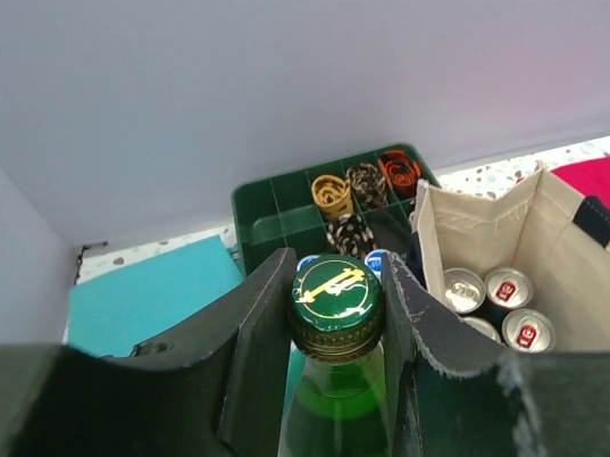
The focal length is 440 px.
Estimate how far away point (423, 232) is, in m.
0.393
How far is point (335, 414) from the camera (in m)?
0.133
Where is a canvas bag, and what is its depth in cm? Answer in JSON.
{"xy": [607, 300], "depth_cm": 39.9}
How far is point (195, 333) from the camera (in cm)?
8.1
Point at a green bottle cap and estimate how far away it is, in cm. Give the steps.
Position in the image: (336, 308)
Edges: (336, 256), (336, 362)
Apparent size = 362 - 256 = 106 px
Physical size ≈ 2.8 cm
Distance = focal length * physical size / apparent size = 440 * 2.8 / 106 = 11.6 cm
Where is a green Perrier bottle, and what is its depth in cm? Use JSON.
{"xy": [336, 414], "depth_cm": 13.3}
